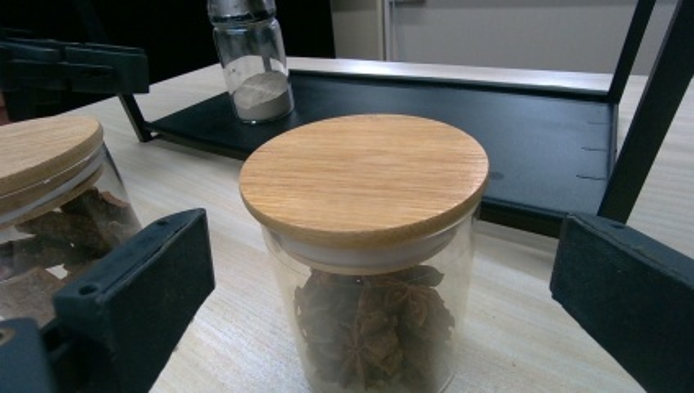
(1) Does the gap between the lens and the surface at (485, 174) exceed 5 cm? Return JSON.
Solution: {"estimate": true}
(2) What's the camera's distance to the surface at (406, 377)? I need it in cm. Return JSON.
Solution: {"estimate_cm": 10.8}
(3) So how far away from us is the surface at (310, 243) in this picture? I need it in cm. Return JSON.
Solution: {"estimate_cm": 7.7}
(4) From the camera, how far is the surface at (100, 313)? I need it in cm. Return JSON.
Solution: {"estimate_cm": 5.4}
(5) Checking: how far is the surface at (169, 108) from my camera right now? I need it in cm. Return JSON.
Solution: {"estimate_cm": 43.9}
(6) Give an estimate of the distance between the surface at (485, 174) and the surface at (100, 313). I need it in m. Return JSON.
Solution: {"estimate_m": 0.082}
